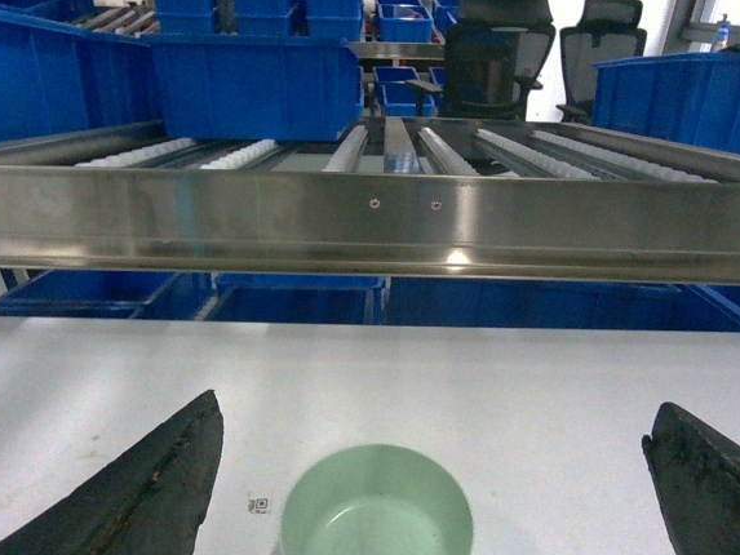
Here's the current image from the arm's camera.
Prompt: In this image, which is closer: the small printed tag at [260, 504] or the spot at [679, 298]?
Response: small printed tag at [260, 504]

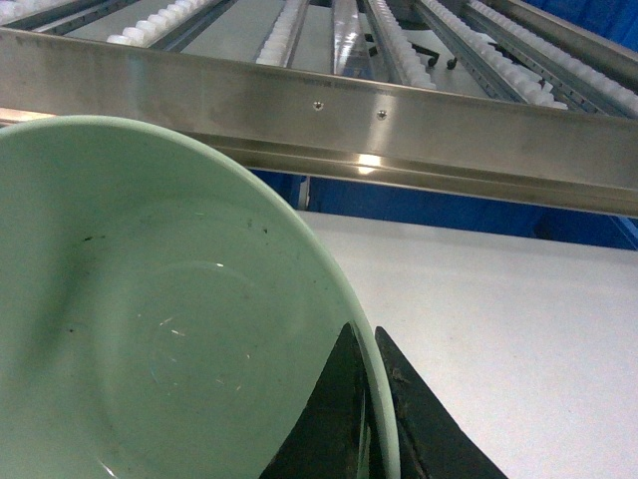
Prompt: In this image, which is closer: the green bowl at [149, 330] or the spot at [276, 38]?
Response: green bowl at [149, 330]

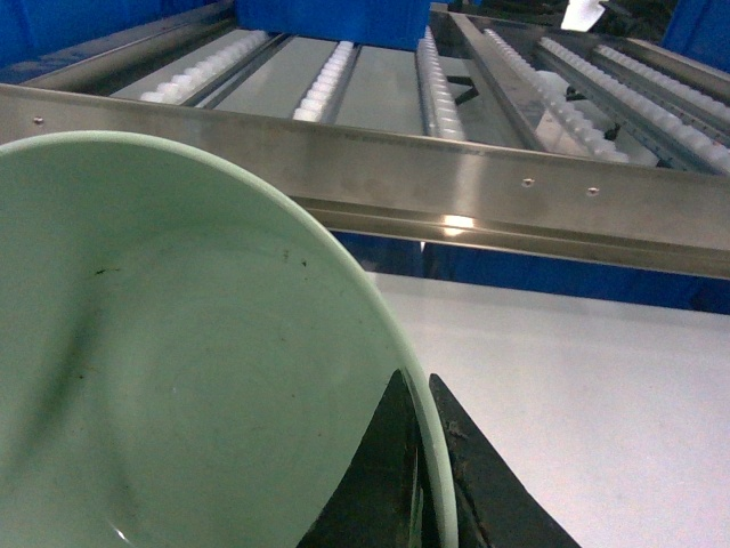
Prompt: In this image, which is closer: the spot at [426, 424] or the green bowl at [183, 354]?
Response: spot at [426, 424]

